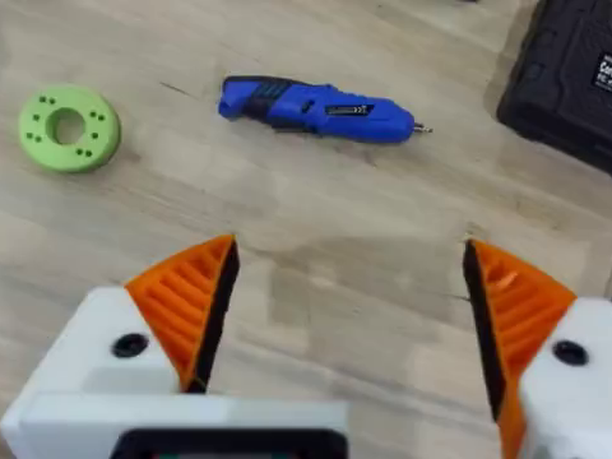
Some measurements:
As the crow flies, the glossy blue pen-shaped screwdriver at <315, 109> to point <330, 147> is 6cm.
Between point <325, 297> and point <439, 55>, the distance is 31cm.
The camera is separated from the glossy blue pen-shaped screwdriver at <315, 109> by 47cm.
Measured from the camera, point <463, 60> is 53cm away.
